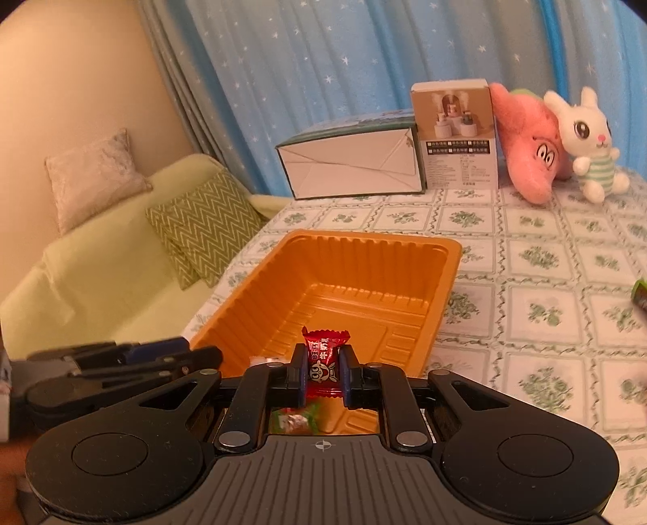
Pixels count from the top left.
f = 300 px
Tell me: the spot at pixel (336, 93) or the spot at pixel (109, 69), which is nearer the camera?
The spot at pixel (336, 93)
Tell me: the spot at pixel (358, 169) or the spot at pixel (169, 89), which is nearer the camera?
The spot at pixel (358, 169)
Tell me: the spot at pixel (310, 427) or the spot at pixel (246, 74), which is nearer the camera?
The spot at pixel (310, 427)
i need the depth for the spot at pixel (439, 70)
23.2 in
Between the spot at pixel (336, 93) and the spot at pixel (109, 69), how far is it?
47.5 in
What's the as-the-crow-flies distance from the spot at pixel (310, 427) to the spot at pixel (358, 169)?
17.5 in
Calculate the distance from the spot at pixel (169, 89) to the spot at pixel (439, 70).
51.6 in
